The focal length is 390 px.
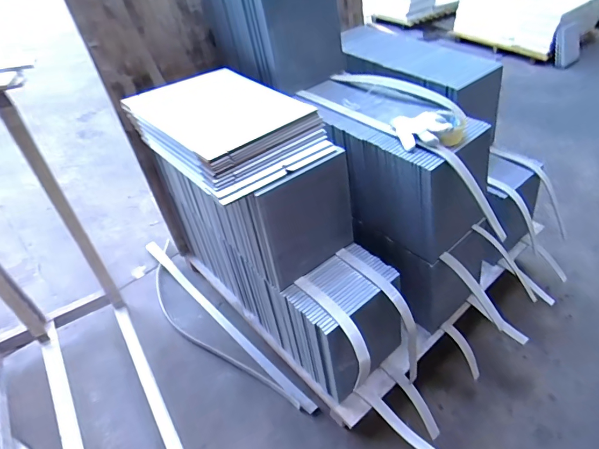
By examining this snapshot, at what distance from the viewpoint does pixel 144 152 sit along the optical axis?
4.540ft

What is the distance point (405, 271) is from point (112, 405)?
116.1cm

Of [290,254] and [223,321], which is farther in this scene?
[223,321]

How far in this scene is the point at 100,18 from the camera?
118.0 centimetres

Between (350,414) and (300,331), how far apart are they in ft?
0.93

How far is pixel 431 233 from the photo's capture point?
1.12 meters

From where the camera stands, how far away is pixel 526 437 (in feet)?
4.00

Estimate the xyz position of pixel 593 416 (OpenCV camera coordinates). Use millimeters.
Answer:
(951, 621, 1231)

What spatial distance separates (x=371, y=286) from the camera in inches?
43.37

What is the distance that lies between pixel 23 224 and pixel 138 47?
4.867ft

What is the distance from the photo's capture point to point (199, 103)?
118.4cm

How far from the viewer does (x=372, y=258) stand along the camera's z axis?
1163 millimetres

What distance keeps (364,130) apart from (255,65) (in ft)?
1.55

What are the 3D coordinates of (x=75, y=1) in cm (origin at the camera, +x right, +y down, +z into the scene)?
(-63.8, -63.3, 113.0)

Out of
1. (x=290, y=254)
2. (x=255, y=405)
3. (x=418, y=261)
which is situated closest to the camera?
(x=290, y=254)

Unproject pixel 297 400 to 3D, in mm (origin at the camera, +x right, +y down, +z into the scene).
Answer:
(-8, 618, 1331)

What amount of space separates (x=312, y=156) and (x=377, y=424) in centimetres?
89.0

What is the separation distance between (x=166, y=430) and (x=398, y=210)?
0.95 metres

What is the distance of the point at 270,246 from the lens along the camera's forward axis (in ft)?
3.32

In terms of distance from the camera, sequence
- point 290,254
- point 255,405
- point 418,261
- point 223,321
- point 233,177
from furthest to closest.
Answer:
point 223,321 → point 255,405 → point 418,261 → point 290,254 → point 233,177

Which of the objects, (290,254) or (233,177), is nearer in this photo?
(233,177)

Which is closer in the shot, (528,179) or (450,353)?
(450,353)

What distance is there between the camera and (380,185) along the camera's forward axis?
3.827 feet
